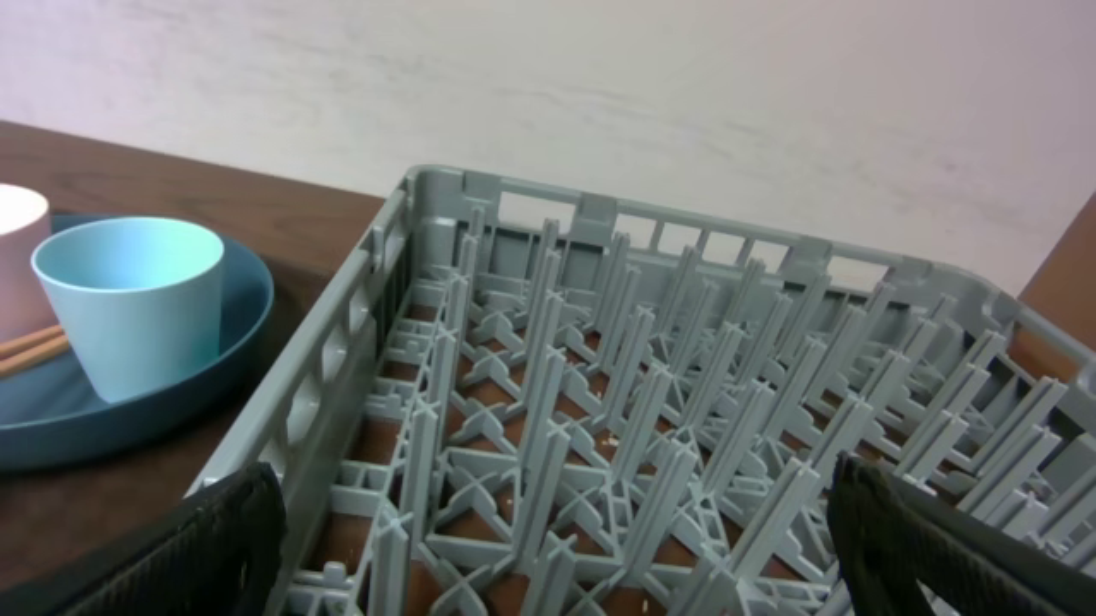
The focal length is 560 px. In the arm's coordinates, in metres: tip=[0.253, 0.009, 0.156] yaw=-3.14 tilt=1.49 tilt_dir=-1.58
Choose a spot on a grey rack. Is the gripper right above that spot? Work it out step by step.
Grey rack: at (476, 445)
Going straight down, the gripper lands: below the picture
Error right in the picture ~ -0.014 m
Error up in the picture ~ 0.171 m
Picture right, in the arm's axes = (cos(yaw), sin(yaw)) = (cos(-3.14), sin(-3.14)) = (-1.000, -0.002)
Picture up, in the arm's axes = (-sin(yaw), cos(yaw)) = (0.002, -1.000)
Move = error right * picture right + error up * picture up = -0.014 * (-1.000, -0.002) + 0.171 * (0.002, -1.000) = (0.014, -0.171) m
New position = tip + move = (0.253, 0.009) + (0.014, -0.171) = (0.267, -0.162) m
Length of the move = sqrt(0.014**2 + (-0.171)**2) = 0.172 m
Lined up (within 0.02 m)? 0.172 >= 0.02, so no
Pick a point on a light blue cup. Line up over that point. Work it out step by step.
Light blue cup: at (127, 271)
Going straight down, the gripper lands: below the picture
Error right in the picture ~ -0.215 m
Error up in the picture ~ 0.201 m
Picture right, in the arm's axes = (cos(yaw), sin(yaw)) = (cos(-3.14), sin(-3.14)) = (-1.000, -0.002)
Picture up, in the arm's axes = (-sin(yaw), cos(yaw)) = (0.002, -1.000)
Move = error right * picture right + error up * picture up = -0.215 * (-1.000, -0.002) + 0.201 * (0.002, -1.000) = (0.215, -0.201) m
New position = tip + move = (0.253, 0.009) + (0.215, -0.201) = (0.468, -0.192) m
Length of the move = sqrt(0.215**2 + (-0.201)**2) = 0.294 m
Lined up to begin with (within 0.02 m)? 0.294 >= 0.02, so no
